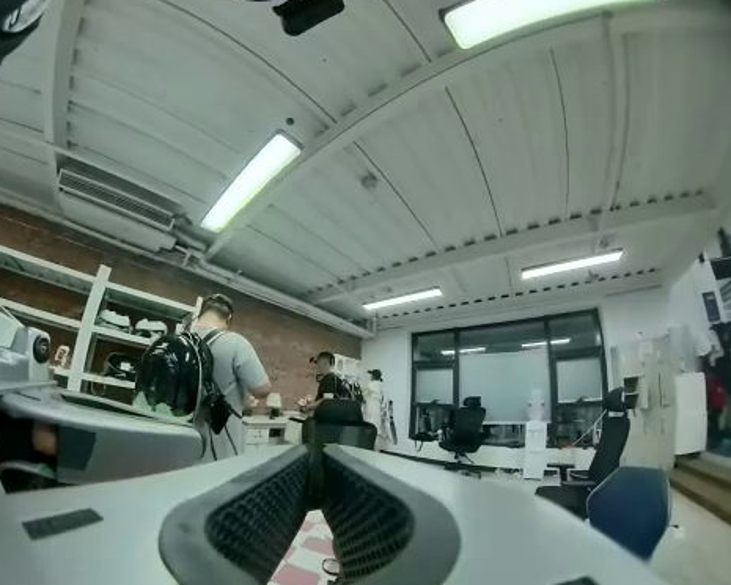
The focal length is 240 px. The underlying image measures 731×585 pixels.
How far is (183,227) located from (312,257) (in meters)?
1.706

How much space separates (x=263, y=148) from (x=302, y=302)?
2706 millimetres

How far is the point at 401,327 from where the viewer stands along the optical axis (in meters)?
5.237

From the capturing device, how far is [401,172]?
2014 mm

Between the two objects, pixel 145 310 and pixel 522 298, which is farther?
pixel 522 298

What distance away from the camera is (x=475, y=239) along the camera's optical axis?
2.802 metres

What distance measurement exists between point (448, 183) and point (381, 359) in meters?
3.936

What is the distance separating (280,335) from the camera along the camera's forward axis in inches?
147.09

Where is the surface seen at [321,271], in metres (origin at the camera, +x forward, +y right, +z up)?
(3.588, -0.659, 0.332)

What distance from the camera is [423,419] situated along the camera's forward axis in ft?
14.489

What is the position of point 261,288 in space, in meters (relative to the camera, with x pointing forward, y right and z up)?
(3.152, -1.451, 0.084)

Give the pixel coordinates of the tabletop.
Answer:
(291, 577)

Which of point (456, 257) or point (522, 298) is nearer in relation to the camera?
point (456, 257)

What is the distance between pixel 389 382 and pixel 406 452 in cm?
145.3

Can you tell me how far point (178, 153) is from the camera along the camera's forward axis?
1.545 meters

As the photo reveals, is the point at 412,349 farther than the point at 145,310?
Yes

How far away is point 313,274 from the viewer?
12.038 feet

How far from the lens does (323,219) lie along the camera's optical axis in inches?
100.38
